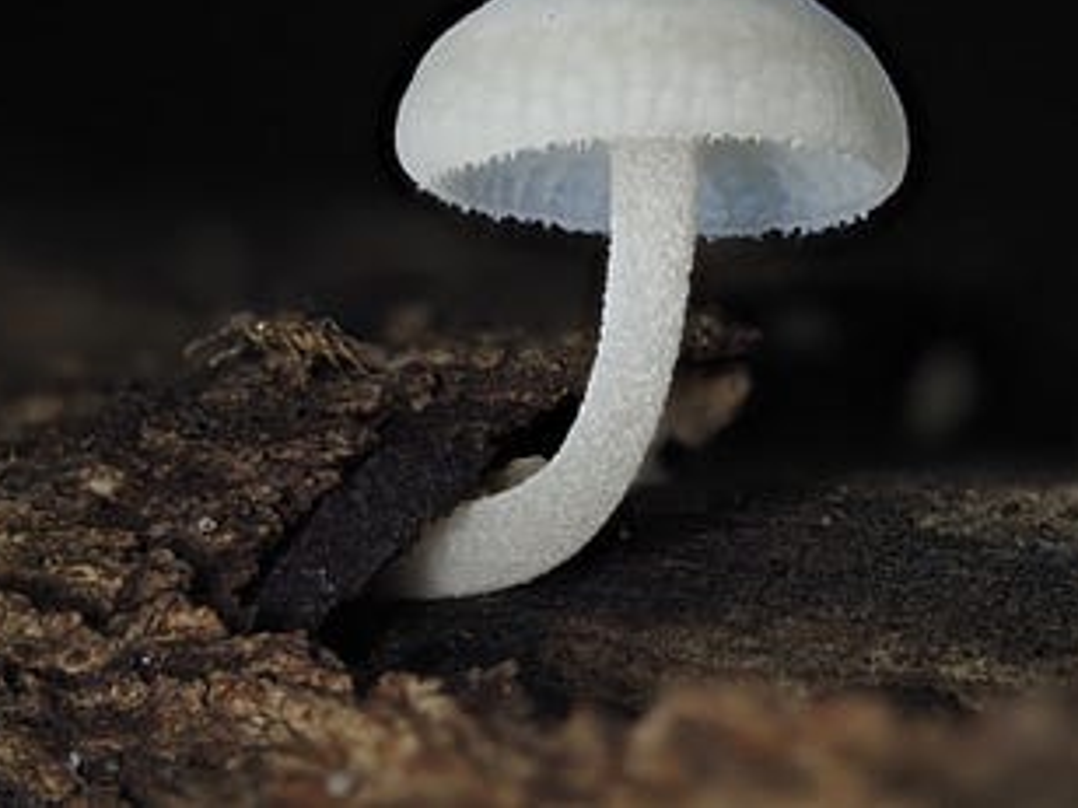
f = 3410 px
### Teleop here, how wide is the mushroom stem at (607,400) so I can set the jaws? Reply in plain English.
It measures about 2 millimeters.

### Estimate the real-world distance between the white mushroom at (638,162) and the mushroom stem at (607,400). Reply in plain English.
It's about 5 millimeters.

